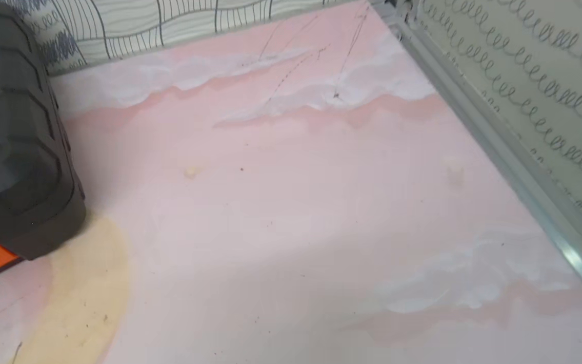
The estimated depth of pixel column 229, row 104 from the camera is 33.1 centimeters.
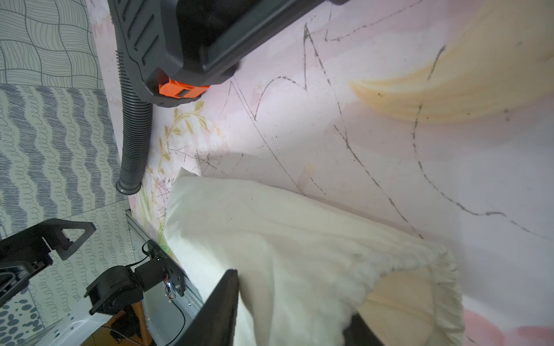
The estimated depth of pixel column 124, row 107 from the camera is 36.3 centimeters.
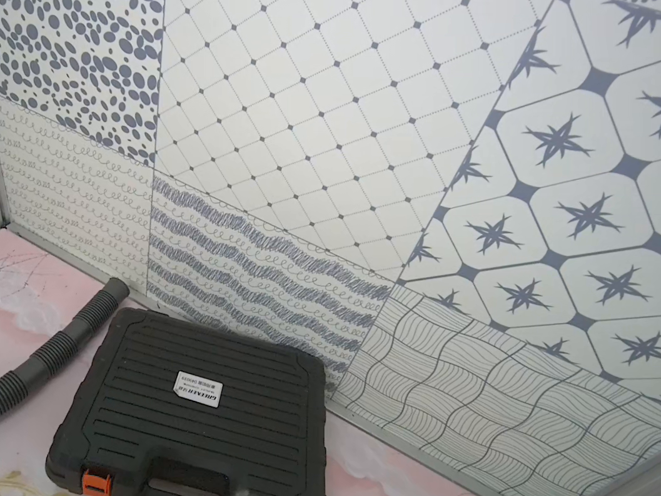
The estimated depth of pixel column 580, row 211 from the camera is 53.6 centimeters.
